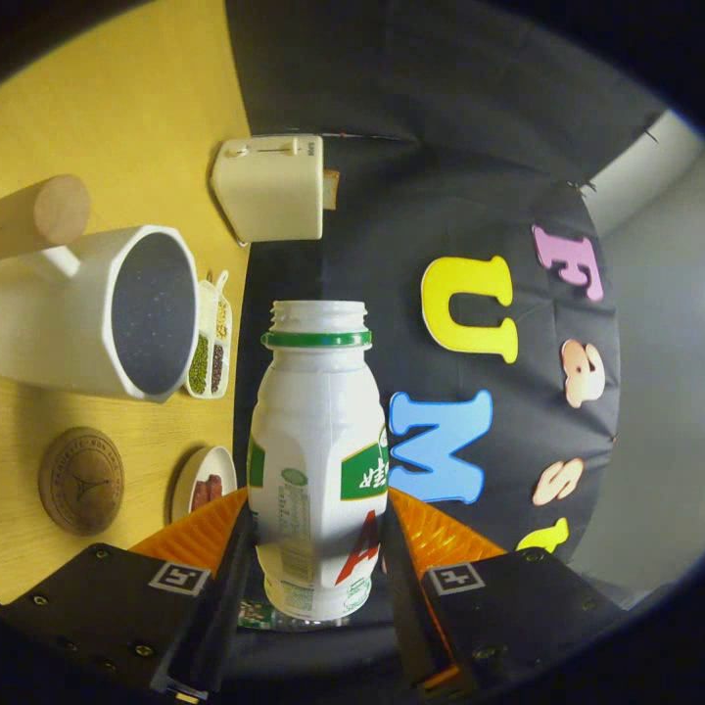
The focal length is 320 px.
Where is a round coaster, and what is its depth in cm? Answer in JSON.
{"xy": [82, 466], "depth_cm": 14.7}
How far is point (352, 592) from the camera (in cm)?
11.3
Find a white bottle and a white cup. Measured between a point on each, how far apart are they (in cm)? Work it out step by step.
White bottle: pixel (317, 473), depth ≈ 9.6 cm
White cup: pixel (82, 319), depth ≈ 6.5 cm
Offset in the image plane ≈ 7.9 cm
Depth offset = 9.6 - 6.5 = 3.1 cm
Straight-line distance = sqrt(offset in the image plane^2 + depth offset^2) = sqrt(7.9^2 + 3.1^2) = 8.5 cm
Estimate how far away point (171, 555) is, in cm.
7.7
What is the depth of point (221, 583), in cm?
6.7
